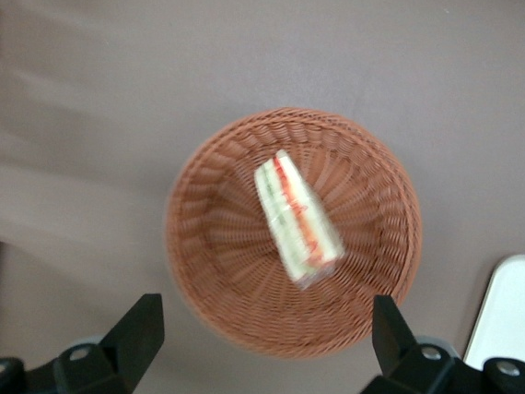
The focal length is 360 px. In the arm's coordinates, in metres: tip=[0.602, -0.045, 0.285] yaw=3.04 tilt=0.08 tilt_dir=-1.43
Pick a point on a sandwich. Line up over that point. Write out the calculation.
Sandwich: at (297, 220)
Where the gripper would land: (287, 221)
Error right in the image ~ 0.010 m
Error up in the image ~ 0.001 m
Image right, in the arm's axes = (cos(yaw), sin(yaw)) = (cos(3.04), sin(3.04)) = (-0.995, 0.101)
Image up, in the arm's axes = (-sin(yaw), cos(yaw)) = (-0.101, -0.995)
Move = error right * image right + error up * image up = 0.010 * (-0.995, 0.101) + 0.001 * (-0.101, -0.995) = (-0.010, 0.000) m
Goal = tip + move = (0.602, -0.045) + (-0.010, 0.000) = (0.592, -0.045) m
Length of the move = sqrt((-0.010)**2 + 0.000**2) = 0.010 m
Lined up already (within 0.02 m)? 0.010 < 0.02, so yes
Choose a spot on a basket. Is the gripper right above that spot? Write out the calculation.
Basket: at (212, 265)
Where the gripper would land: (287, 221)
Error right in the image ~ -0.101 m
Error up in the image ~ -0.074 m
Image right, in the arm's axes = (cos(yaw), sin(yaw)) = (cos(3.04), sin(3.04)) = (-0.995, 0.101)
Image up, in the arm's axes = (-sin(yaw), cos(yaw)) = (-0.101, -0.995)
Move = error right * image right + error up * image up = -0.101 * (-0.995, 0.101) + (-0.074) * (-0.101, -0.995) = (0.108, 0.063) m
Goal = tip + move = (0.602, -0.045) + (0.108, 0.063) = (0.710, 0.018) m
Length of the move = sqrt(0.108**2 + 0.063**2) = 0.125 m
Lined up (within 0.02 m)? 0.125 >= 0.02, so no
